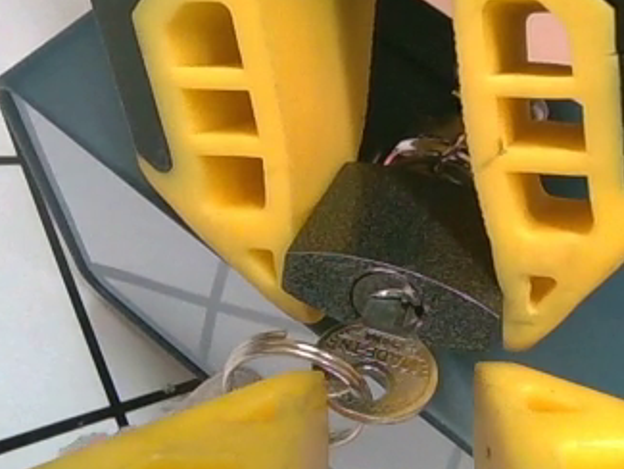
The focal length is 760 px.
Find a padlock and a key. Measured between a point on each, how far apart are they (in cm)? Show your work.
Padlock: pixel (386, 243), depth ≈ 10.8 cm
Key: pixel (394, 381), depth ≈ 11.1 cm
Offset across the image ≈ 2.1 cm
Depth offset = 11.1 - 10.8 = 0.3 cm
Distance = sqrt(offset across the image^2 + depth offset^2) = sqrt(2.1^2 + 0.3^2) = 2.1 cm
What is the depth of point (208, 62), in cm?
10.5
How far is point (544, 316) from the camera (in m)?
0.106
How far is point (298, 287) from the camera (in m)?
0.111
